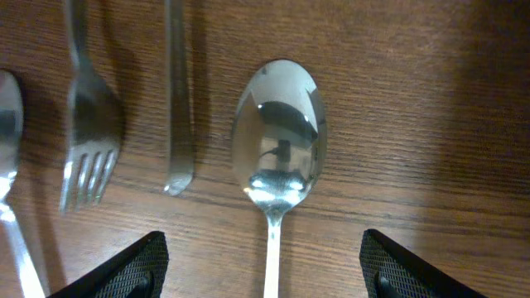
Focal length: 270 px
Input: Suppose the spoon at (278, 129) was accidentally set down in the pale utensil handle at (21, 255)'s spot. To return it, should it go left or right in this view?
A: left B: right
Output: B
Input: A curtain is raised over the photo from its bottom edge. Which of the spoon at (278, 129) or the pale utensil handle at (21, 255) gets covered first?
A: the pale utensil handle B: the spoon
Output: A
Input: Taking the top-left corner as the origin, which would have the maximum y pixel coordinate, the spoon at (278, 129) or the pale utensil handle at (21, 255)?
A: the pale utensil handle B: the spoon
Output: A
Input: If this image were rotated 180 degrees, on which side of the pale metal utensil at (12, 112) would the spoon at (278, 129) be, left or right?
A: right B: left
Output: B
Input: Sweeping your eyes across from the right edge, would the pale utensil handle at (21, 255) be seen after or before the midpoint?
A: after B: before
Output: A
Input: If this photo were flipped vertically, which side would the pale metal utensil at (12, 112) be on, right or left?
A: left B: right
Output: A
